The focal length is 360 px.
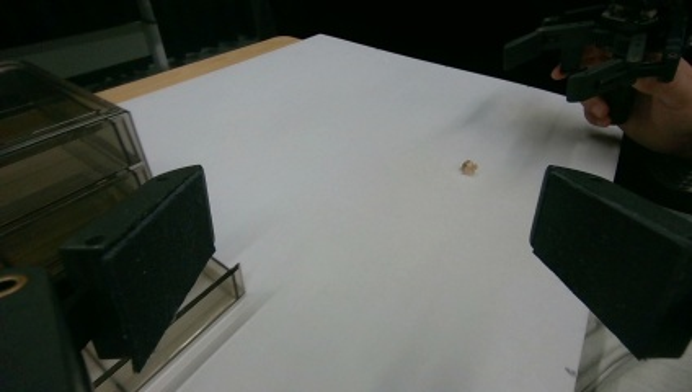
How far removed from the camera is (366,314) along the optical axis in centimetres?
22.3

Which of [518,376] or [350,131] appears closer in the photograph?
[518,376]

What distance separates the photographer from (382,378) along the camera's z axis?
19.3 cm

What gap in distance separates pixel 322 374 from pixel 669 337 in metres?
0.164

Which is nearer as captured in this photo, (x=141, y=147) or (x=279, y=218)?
(x=141, y=147)

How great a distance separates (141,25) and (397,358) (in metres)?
1.912

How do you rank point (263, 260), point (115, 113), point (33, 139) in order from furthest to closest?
point (263, 260), point (115, 113), point (33, 139)

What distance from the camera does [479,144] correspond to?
1.277 feet

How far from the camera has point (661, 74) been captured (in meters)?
0.272

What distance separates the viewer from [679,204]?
34.8 cm

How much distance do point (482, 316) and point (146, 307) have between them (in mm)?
208

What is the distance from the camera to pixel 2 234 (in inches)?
6.71

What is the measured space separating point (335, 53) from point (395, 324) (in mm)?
498

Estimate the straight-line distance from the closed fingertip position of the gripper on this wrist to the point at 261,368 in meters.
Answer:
0.137

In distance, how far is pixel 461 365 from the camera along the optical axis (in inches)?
7.85

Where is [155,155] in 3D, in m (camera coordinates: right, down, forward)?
(-0.188, -0.040, 0.348)

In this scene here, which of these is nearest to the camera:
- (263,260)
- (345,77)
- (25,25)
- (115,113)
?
(115,113)

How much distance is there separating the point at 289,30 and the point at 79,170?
131.8 cm

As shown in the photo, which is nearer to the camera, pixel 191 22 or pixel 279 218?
pixel 279 218

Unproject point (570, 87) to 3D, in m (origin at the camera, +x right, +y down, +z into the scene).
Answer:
(0.181, -0.088, 0.283)

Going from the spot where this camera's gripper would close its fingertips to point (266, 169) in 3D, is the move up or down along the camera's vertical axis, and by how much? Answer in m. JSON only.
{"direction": "up", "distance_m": 0.028}

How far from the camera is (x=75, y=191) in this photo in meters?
0.191

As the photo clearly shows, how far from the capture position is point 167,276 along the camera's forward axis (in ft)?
0.242

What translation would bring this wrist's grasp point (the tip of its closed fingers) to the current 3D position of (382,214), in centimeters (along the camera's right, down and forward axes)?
(2.1, 1.3, 18.5)

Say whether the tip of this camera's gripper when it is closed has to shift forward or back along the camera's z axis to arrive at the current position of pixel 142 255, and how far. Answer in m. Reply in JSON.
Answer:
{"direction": "back", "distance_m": 0.045}

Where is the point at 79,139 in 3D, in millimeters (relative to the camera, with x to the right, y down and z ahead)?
(-139, -29, 183)

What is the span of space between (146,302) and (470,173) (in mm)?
321
